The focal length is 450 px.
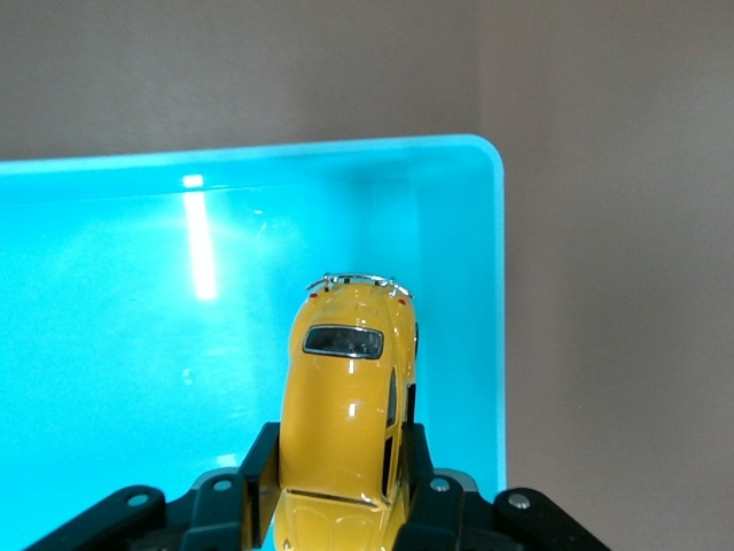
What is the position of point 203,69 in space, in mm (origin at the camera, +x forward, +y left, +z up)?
(235, 89, 112)

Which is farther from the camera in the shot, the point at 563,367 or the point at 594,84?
the point at 563,367

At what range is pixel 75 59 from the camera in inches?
8.88

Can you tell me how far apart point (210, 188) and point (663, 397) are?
13.05 inches

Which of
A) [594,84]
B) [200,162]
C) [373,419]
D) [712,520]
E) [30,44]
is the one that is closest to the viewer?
[373,419]

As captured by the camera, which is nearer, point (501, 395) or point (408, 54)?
point (501, 395)

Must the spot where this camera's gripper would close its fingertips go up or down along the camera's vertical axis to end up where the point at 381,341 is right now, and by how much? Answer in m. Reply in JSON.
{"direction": "up", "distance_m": 0.043}

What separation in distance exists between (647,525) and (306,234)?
333 mm

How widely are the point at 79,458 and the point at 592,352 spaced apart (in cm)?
33.0

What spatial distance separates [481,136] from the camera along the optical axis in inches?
10.31

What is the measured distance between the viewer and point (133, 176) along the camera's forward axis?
0.613 ft

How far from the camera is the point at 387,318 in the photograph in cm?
15.1

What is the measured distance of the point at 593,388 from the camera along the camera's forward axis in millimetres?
304

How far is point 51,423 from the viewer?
0.842 feet

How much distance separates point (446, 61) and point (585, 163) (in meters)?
0.106

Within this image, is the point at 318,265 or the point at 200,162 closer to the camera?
the point at 200,162

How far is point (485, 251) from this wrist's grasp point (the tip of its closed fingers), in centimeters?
9.5

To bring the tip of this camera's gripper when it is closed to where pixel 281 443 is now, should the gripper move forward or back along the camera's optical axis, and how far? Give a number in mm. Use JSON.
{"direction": "back", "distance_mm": 22}

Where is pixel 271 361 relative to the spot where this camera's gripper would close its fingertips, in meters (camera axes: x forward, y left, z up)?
(0.102, 0.049, 0.014)

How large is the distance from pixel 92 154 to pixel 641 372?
36.8 cm

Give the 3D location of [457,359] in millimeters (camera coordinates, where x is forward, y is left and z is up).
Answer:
(229, -44, -41)

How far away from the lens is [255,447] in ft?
0.460

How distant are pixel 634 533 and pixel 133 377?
0.371 m

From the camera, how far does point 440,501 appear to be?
0.357ft

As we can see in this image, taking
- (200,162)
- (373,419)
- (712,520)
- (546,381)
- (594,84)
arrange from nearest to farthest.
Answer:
(373,419), (200,162), (594,84), (546,381), (712,520)

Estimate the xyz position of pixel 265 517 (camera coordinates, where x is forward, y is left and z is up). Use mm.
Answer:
(132, 31, -71)

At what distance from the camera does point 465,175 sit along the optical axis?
0.651 ft
